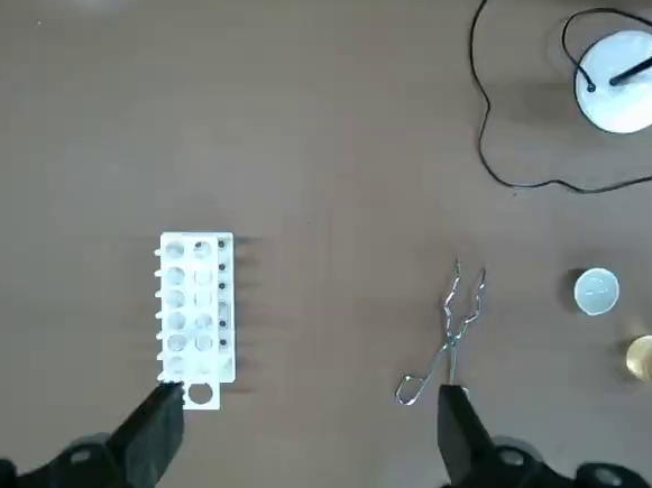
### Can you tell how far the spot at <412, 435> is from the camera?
I'd estimate 0.652 meters.

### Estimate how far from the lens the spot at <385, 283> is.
It's 0.635 meters away.

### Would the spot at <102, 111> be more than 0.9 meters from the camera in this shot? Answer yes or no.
No

